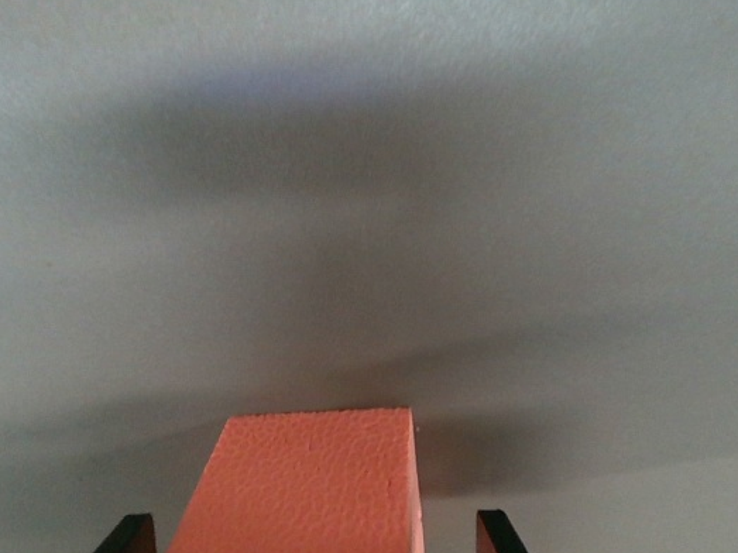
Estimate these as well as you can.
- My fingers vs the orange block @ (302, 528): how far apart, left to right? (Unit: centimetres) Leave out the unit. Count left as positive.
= 0.2
